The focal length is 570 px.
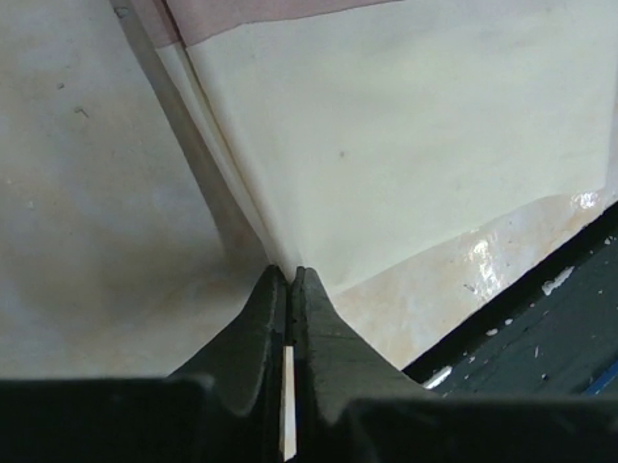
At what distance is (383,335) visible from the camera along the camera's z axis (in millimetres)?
181

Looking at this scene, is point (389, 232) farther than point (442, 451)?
Yes

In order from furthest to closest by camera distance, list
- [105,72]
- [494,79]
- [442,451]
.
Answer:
[494,79] > [105,72] > [442,451]

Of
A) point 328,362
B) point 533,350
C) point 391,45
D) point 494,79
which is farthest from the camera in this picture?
point 533,350

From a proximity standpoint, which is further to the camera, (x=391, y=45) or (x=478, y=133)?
(x=478, y=133)

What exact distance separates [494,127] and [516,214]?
35mm

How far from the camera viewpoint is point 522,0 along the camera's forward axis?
17.1 cm

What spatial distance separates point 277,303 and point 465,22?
102 millimetres

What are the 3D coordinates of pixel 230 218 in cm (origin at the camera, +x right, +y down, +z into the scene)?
(-2.0, -0.3, 14.2)

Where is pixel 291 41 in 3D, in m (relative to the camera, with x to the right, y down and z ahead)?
(-0.004, -0.047, 0.138)

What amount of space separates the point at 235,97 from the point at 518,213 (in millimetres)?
114

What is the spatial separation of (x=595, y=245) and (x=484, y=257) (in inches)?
2.43

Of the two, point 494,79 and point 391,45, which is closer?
point 391,45

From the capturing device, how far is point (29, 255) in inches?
4.73

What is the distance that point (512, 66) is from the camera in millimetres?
176

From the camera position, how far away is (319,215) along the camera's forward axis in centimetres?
15.7

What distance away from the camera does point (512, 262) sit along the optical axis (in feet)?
0.671

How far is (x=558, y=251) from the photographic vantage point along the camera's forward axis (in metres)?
0.217

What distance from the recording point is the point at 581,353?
0.781 ft

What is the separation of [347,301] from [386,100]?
5.9 cm

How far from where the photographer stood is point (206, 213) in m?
0.139

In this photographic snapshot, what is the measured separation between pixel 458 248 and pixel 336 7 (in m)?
0.089

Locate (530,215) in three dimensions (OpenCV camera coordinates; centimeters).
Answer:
(7.8, -0.6, 20.2)
